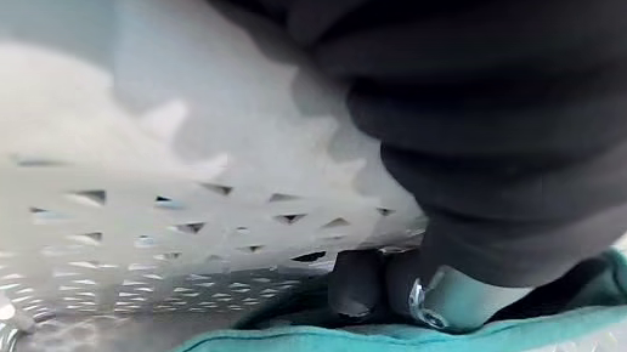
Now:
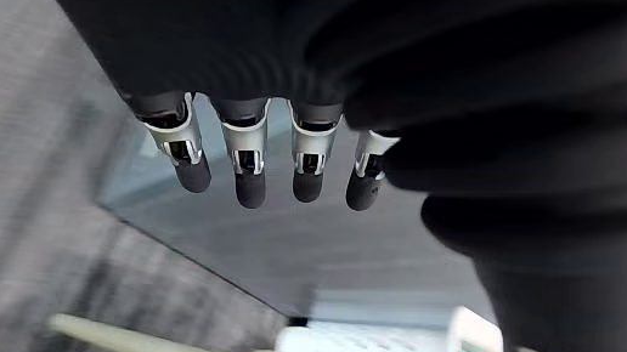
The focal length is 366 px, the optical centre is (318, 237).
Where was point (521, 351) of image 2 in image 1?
on the gripper
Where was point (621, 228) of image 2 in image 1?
on the gripper
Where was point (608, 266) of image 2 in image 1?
on the gripper
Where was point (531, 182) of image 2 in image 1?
on the gripper
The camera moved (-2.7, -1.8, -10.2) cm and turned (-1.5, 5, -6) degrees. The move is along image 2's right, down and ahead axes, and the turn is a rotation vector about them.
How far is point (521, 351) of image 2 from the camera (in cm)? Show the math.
Match in image 1: it moves with the camera, so can't triangulate
Estimated depth ≈ 9.6 cm
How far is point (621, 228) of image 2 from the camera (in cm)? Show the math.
Match in image 1: it moves with the camera, so can't triangulate
Estimated depth ≈ 5.8 cm
